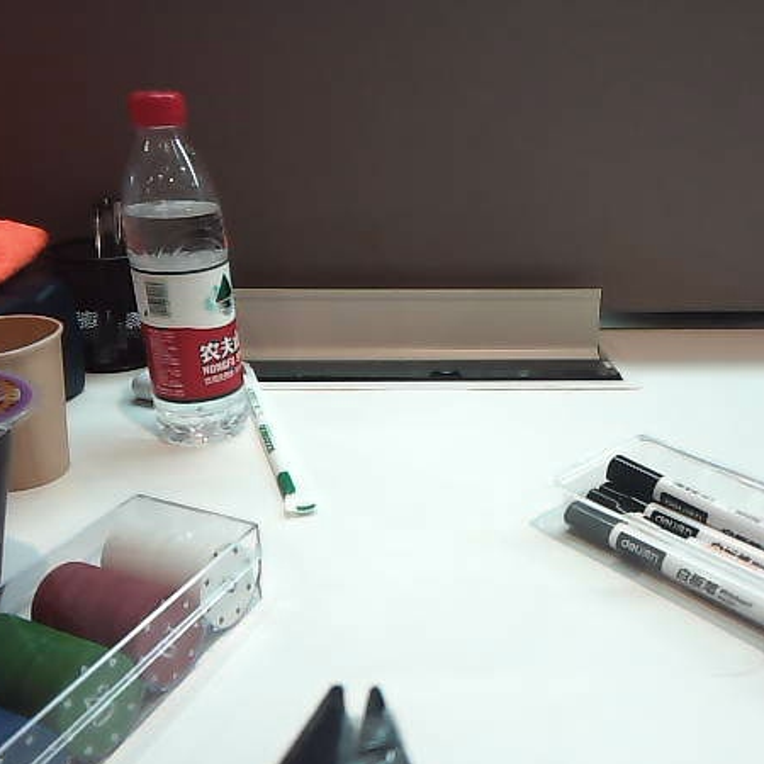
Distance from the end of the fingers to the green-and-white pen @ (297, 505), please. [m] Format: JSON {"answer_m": 0.367}
